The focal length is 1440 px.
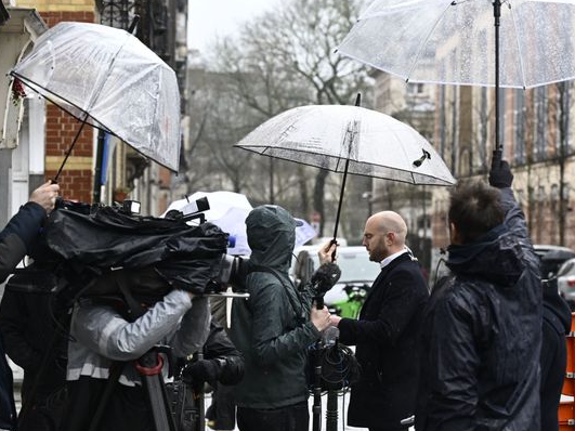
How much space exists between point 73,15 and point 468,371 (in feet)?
55.5

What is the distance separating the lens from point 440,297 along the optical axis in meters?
5.46

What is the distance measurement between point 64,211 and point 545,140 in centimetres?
5519

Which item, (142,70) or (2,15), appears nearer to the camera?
(142,70)

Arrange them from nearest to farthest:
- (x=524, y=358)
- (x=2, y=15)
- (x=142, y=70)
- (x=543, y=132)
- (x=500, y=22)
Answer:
1. (x=524, y=358)
2. (x=142, y=70)
3. (x=500, y=22)
4. (x=2, y=15)
5. (x=543, y=132)

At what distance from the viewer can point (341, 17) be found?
66913 millimetres

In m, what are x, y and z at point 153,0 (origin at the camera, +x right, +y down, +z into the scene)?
(-2.77, -4.43, 29.61)

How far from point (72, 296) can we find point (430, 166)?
3.47 meters

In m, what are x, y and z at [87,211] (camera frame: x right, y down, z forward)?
(-0.83, -0.02, 5.92)

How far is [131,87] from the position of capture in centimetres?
682

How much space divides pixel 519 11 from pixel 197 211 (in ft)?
10.1

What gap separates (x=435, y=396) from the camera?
530 centimetres

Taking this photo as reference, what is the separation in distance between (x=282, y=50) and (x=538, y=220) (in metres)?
15.7

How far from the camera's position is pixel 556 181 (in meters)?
60.0

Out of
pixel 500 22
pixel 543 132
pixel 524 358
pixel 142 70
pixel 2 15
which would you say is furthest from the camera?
pixel 543 132

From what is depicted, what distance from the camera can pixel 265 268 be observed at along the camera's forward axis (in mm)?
7182

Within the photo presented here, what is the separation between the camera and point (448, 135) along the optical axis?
229ft

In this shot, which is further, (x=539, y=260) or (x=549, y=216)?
(x=549, y=216)

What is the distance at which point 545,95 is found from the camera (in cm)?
5847

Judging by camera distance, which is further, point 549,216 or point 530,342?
point 549,216

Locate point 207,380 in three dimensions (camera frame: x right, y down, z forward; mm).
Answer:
(-359, 741, 6442)

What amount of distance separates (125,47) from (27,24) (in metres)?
5.25

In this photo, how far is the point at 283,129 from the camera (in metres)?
8.76
